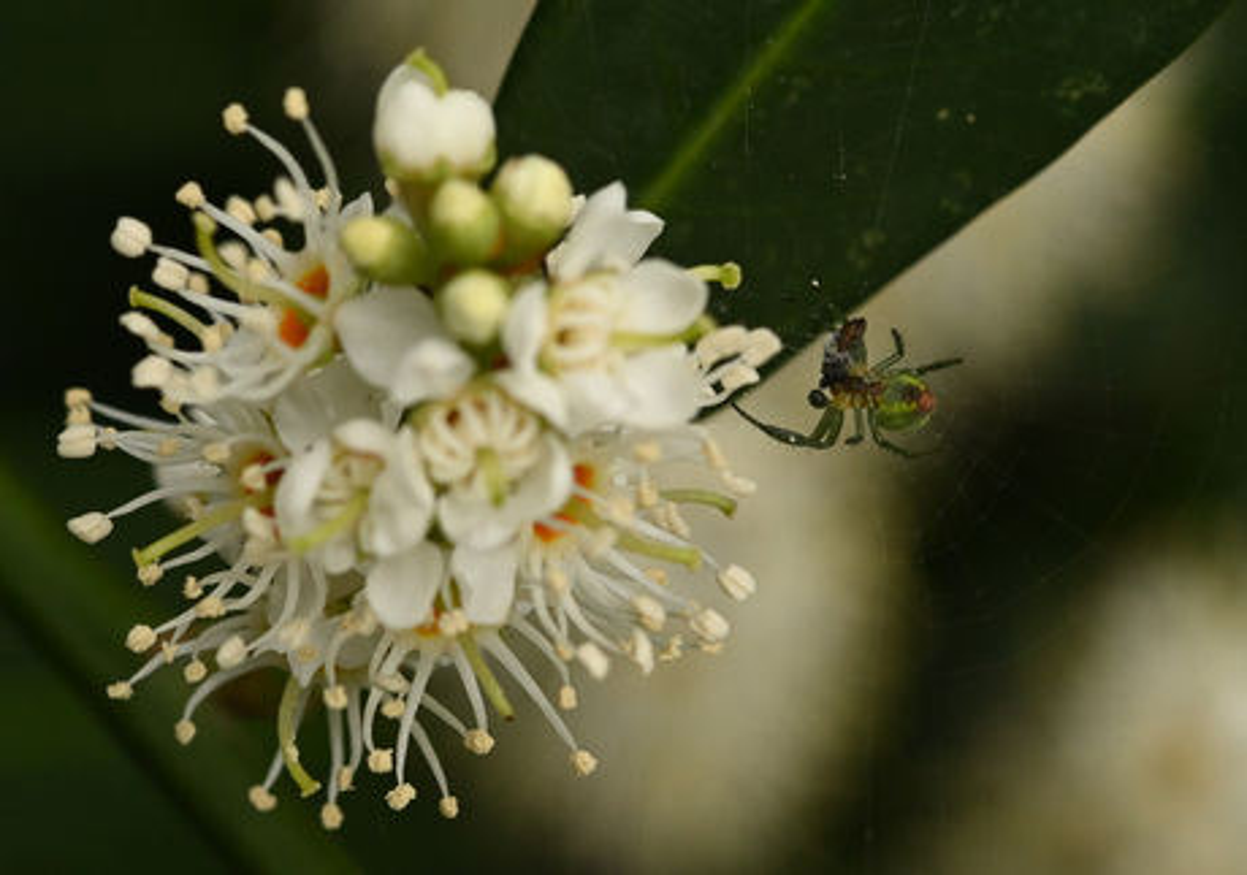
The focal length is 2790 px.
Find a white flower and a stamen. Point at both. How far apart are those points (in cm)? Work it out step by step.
White flower: pixel (421, 445), depth ≈ 11.3 cm
Stamen: pixel (196, 529), depth ≈ 12.6 cm
Offset in the image plane ≈ 1.2 cm
Depth offset = 12.6 − 11.3 = 1.3 cm
Distance = √(offset in the image plane² + depth offset²) = √(1.2² + 1.3²) = 1.8 cm
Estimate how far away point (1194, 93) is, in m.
0.17
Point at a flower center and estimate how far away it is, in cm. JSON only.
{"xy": [481, 442], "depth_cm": 11.3}
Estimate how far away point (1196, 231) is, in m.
0.17
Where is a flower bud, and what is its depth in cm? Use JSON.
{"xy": [432, 125], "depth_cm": 11.2}
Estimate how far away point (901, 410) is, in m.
0.16
